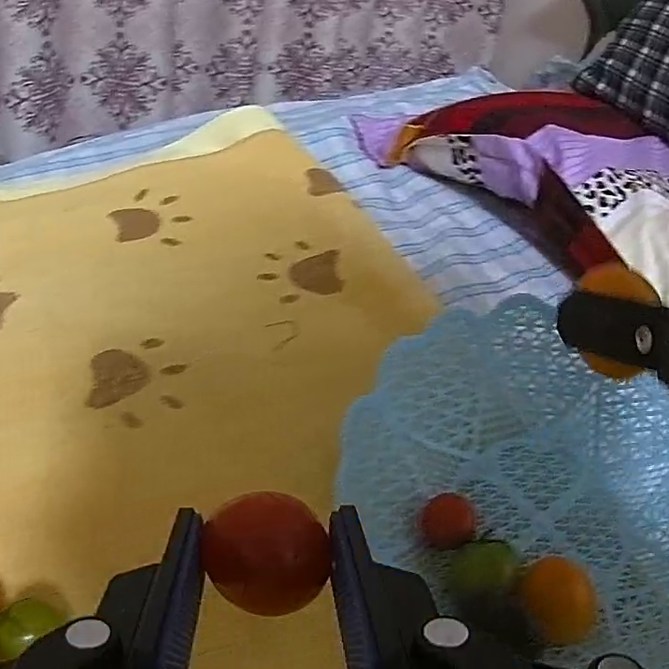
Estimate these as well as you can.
Question: Seen from the camera, which is farther off, the red fruit at pixel (264, 551) or the green fruit at pixel (26, 619)?
A: the green fruit B: the red fruit
Answer: A

Question: would the red fruit at pixel (264, 551) be more than 3.9 centimeters across
A: No B: Yes
Answer: A

